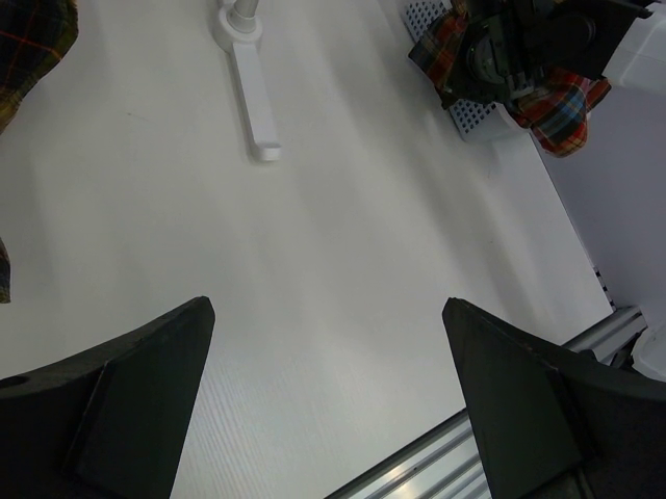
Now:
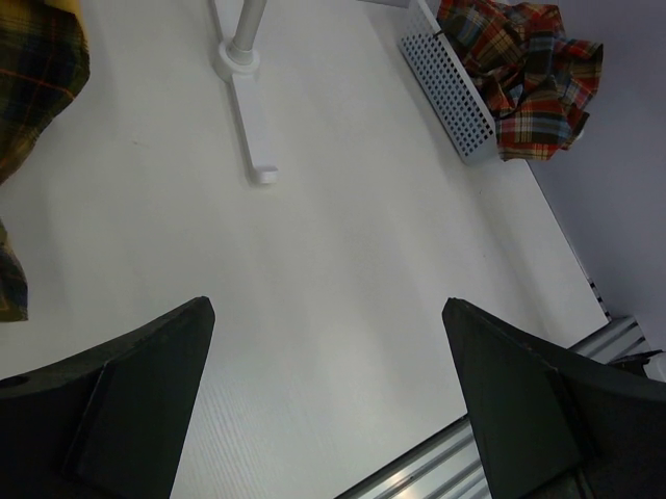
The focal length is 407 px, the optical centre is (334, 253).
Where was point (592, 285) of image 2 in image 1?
[598, 274]
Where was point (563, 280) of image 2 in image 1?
[568, 268]
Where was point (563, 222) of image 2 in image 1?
[569, 210]
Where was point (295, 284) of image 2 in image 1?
[297, 267]
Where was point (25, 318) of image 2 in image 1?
[7, 300]
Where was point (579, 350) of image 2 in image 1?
[582, 341]
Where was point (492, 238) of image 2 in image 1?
[499, 224]
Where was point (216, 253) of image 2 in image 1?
[215, 233]
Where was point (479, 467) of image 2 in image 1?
[479, 462]
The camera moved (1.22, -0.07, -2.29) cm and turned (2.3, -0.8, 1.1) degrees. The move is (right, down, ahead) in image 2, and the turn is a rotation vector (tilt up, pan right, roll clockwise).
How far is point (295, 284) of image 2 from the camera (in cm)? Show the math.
Match in image 1: (297, 267)
Lens distortion: small
Without the rotation = (297, 267) rotated by (-2.3, 0.8, -1.1) degrees = (303, 284)
Parallax in x = 303 - 295 = 8 px, too small to triangulate
Depth by eye ≈ 47.9 cm
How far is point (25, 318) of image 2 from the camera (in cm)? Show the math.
Match in image 1: (7, 300)
Lens distortion: small
Without the rotation = (7, 300) rotated by (-2.3, 0.8, -1.1) degrees = (16, 322)
Parallax in x = 16 - 25 = -9 px, too small to triangulate
Depth by eye ≈ 26.5 cm
